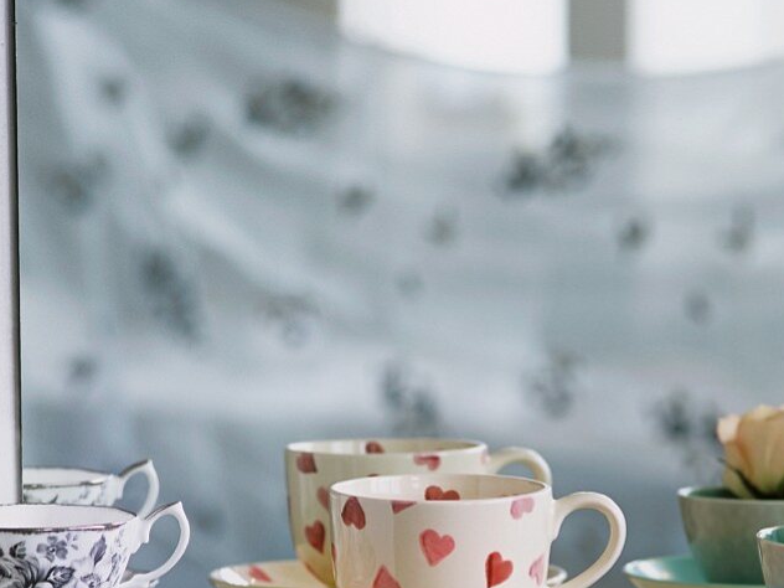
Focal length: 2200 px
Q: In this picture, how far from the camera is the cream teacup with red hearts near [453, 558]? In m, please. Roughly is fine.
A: 0.98 m.
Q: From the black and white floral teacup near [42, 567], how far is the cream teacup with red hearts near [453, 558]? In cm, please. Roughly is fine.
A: 18 cm.
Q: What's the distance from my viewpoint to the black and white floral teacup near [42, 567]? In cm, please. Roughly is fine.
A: 97 cm.
